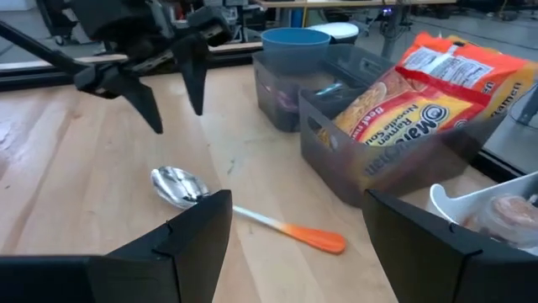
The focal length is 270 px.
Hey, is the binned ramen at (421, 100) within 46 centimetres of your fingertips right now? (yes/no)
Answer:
yes
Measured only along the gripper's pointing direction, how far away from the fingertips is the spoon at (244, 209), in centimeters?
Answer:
13.7 centimetres
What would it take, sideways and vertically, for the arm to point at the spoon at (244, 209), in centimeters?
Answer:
3.7 centimetres to the left / 9.2 centimetres down
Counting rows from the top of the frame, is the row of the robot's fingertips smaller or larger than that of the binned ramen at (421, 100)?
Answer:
larger
